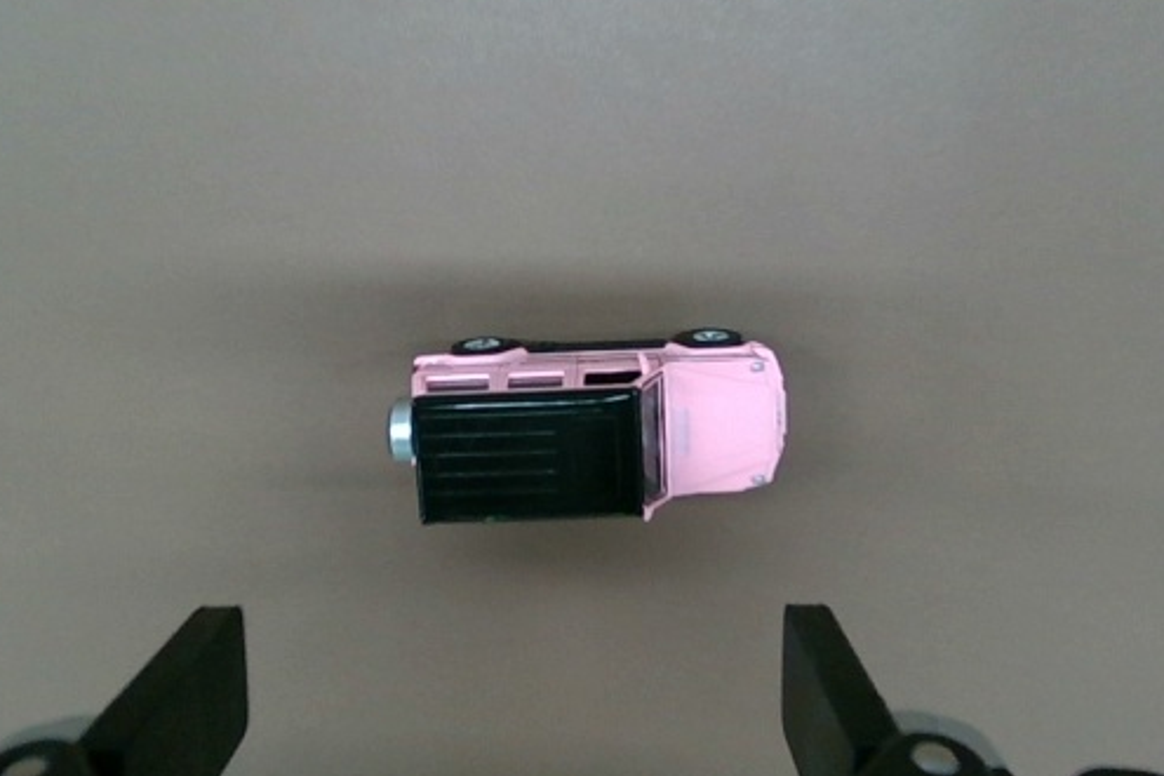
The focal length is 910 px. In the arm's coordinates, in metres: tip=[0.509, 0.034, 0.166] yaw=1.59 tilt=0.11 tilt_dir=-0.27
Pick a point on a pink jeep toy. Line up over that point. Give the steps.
Pink jeep toy: pixel (511, 429)
Going straight down, the gripper lands at: (553, 399)
Offset right in the image ≈ -0.013 m
Offset up in the image ≈ -0.010 m
Image right, in the arm's axes = (cos(yaw), sin(yaw)) = (cos(1.59), sin(1.59)) = (-0.019, 1.000)
Image up, in the arm's axes = (-sin(yaw), cos(yaw)) = (-1.000, -0.019)
Move = offset right × image right + offset up × image up = -0.013 × (-0.019, 1.000) + (-0.010) × (-1.000, -0.019) = (0.010, -0.013) m
Target = tip + move = (0.509, 0.034) + (0.010, -0.013) = (0.519, 0.021) m
Distance to move = √(0.010² + (-0.013)²) = 0.016 m
Lined up before the move (within 0.02 m)? 0.016 < 0.02, so yes
